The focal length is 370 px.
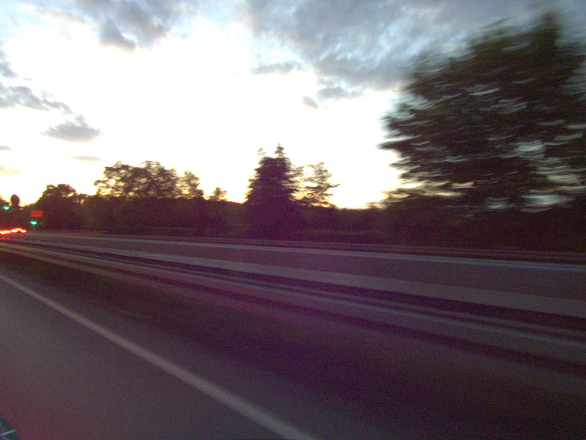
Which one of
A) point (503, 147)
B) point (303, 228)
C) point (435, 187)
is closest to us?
point (503, 147)

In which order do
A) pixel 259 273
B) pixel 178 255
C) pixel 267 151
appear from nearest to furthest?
pixel 178 255 < pixel 259 273 < pixel 267 151

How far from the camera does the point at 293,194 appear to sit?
147ft

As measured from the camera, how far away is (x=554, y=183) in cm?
1918

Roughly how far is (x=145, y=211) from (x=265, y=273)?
48.6 metres

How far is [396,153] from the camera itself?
24233 mm

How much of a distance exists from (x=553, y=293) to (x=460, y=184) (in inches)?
933

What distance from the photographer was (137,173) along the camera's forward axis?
54.1m

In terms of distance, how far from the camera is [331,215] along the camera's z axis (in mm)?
47569

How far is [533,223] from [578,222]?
1.67 m

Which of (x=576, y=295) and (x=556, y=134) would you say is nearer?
(x=576, y=295)

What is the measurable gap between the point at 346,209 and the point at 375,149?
23594 millimetres

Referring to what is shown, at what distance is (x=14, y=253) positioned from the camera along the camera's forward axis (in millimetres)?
14812

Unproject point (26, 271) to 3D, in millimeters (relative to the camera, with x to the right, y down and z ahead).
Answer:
(-8355, 1580, 10887)

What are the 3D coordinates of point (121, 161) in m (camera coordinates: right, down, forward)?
(-28.63, -9.53, 58.91)

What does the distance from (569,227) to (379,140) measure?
388 inches

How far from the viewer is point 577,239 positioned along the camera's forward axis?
56.6 feet

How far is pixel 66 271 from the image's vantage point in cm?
1054

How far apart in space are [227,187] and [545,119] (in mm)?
46707

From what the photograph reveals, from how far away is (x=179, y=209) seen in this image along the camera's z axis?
51327 mm

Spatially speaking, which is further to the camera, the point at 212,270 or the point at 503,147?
the point at 503,147

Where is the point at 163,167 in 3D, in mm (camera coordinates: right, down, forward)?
(-20089, -7937, 55416)

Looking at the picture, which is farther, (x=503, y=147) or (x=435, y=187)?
(x=435, y=187)
